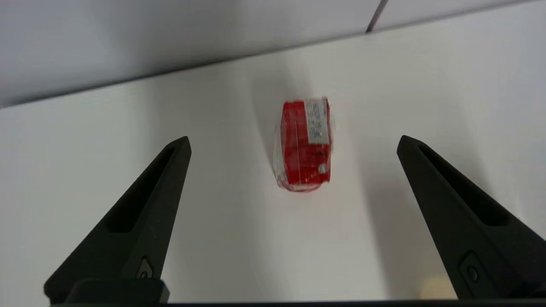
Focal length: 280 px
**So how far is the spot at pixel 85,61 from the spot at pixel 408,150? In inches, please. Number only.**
10.2

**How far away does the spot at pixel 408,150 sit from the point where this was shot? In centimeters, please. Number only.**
11.4

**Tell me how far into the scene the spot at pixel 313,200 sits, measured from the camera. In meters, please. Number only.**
0.236

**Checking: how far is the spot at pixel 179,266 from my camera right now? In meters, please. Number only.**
0.230

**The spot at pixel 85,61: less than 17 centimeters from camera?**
no

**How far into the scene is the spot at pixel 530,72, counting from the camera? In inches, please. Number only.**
9.8

